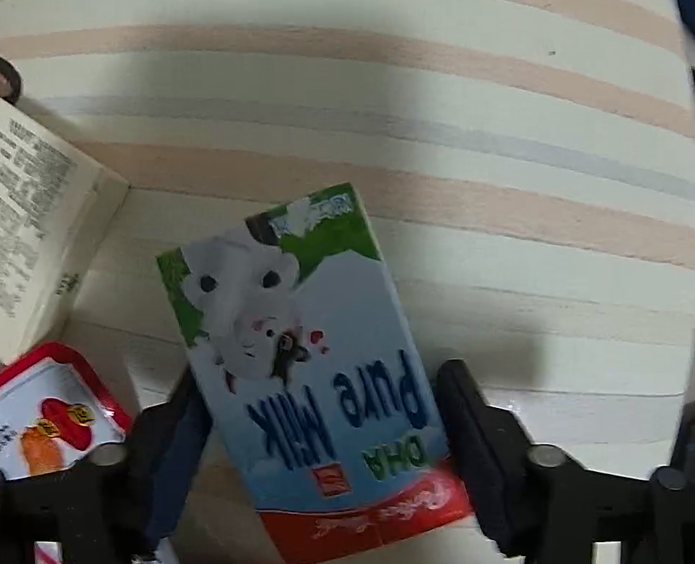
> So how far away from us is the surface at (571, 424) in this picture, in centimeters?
It's roughly 13.2 centimeters from the lens.
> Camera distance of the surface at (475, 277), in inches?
Approximately 5.1 inches.
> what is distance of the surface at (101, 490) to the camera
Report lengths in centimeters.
It's about 6.6 centimeters away.
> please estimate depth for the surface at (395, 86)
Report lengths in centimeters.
It's 12.7 centimeters away.
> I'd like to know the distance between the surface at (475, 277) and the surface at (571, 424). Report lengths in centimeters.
It's about 6.3 centimeters.
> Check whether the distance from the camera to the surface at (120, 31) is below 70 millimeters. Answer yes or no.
no
